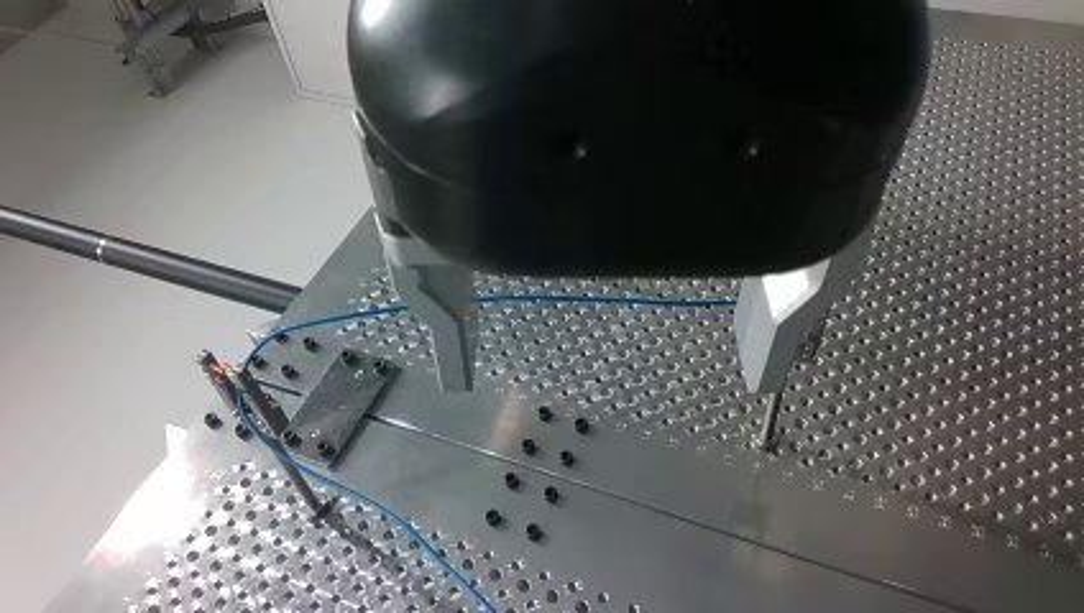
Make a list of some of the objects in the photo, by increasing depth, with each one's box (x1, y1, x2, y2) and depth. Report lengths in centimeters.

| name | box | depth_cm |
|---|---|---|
| metal post | [194, 350, 330, 518] | 45.2 |
| metal plate | [49, 424, 946, 613] | 54.4 |
| metal plate | [284, 350, 399, 467] | 60.1 |
| black pipe | [0, 204, 302, 314] | 74.5 |

